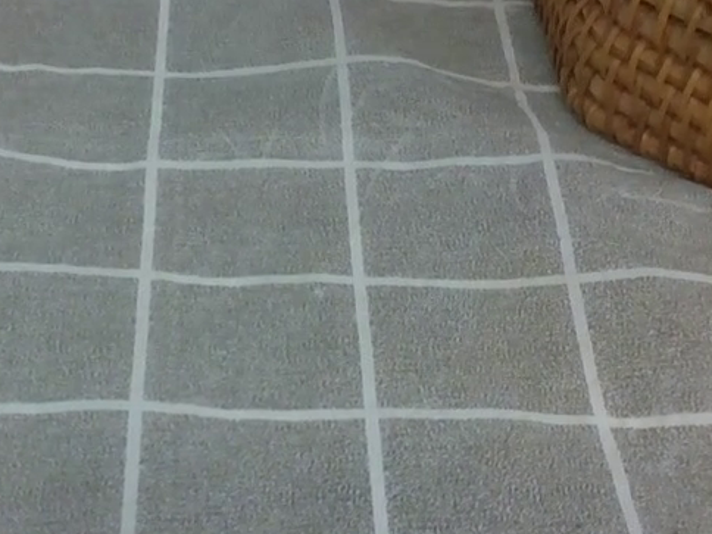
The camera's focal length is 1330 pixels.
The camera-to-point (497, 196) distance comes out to thirty-three centimetres.
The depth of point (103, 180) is thirty-two centimetres.
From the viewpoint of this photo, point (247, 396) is twenty-seven centimetres away.
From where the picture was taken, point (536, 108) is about thirty-six centimetres away.
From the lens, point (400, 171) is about thirty-four centimetres away.
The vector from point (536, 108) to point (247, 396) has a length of thirteen centimetres.
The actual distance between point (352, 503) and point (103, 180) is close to eleven centimetres.
